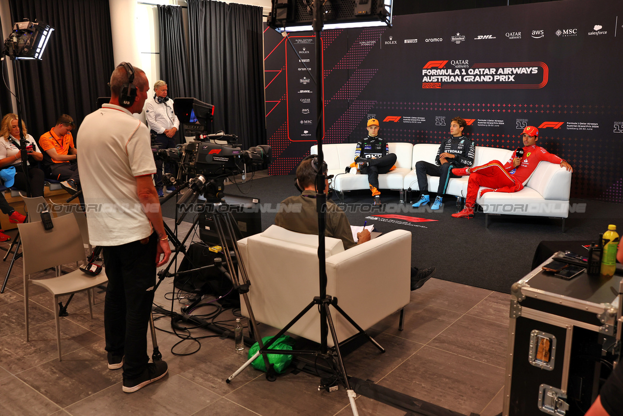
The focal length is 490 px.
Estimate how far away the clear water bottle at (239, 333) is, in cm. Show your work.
Opposite edges: (238, 318), (239, 353)
Actual size ≈ 20.6 cm
Size in pixels = √((239 − 238)² + (353 − 318)²) = 35 px
Depth = focal length × actual size / size in pixels = 490 × 20.6 / 35 = 288.4 cm
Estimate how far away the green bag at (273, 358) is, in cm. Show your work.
Opposite edges: (247, 356), (292, 356)
Actual size ≈ 24.0 cm
Size in pixels = 292 − 247 = 45 px
Depth = focal length × actual size / size in pixels = 490 × 24.0 / 45 = 261.3 cm
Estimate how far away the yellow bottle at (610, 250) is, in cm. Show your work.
Opposite edges: (611, 224), (609, 275)
Actual size ≈ 20.7 cm
Size in pixels = √((611 − 609)² + (275 − 224)²) = 51 px
Depth = focal length × actual size / size in pixels = 490 × 20.7 / 51 = 198.9 cm
